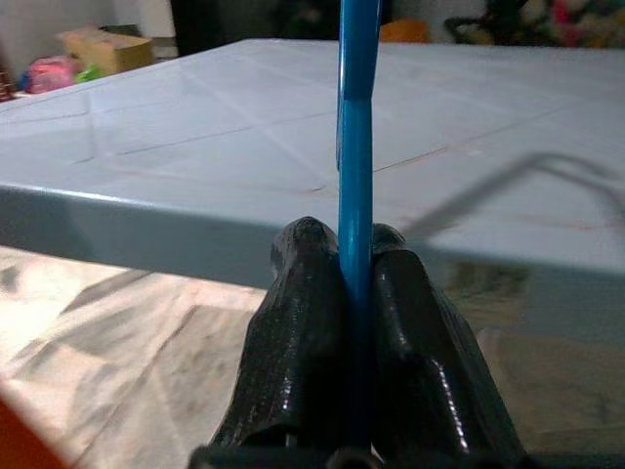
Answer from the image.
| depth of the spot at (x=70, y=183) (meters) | 0.230 |
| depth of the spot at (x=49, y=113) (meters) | 0.358 |
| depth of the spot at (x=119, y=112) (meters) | 0.366 |
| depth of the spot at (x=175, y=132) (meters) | 0.313 |
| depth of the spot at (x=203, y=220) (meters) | 0.199 |
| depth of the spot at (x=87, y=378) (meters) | 0.970 |
